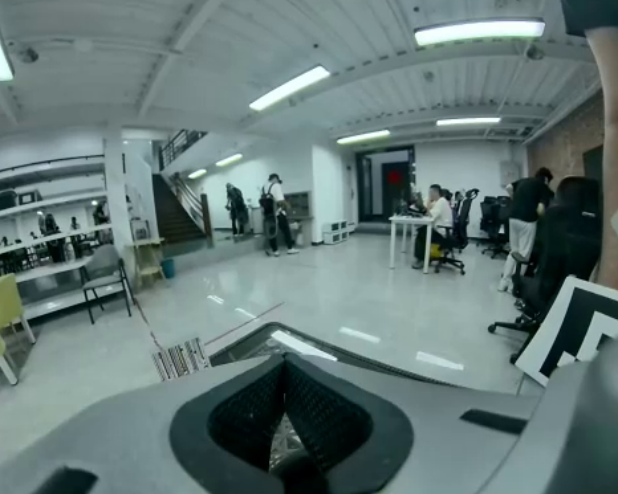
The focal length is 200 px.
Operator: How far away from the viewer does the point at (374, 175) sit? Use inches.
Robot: 243.0 inches.
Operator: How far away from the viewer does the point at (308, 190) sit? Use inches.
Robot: 176.7 inches.
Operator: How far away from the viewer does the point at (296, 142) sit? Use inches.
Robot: 170.9 inches.
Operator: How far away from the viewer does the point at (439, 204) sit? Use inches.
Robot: 100.7 inches.
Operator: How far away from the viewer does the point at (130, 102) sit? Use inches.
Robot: 74.8 inches.
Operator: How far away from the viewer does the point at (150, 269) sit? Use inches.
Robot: 88.0 inches.
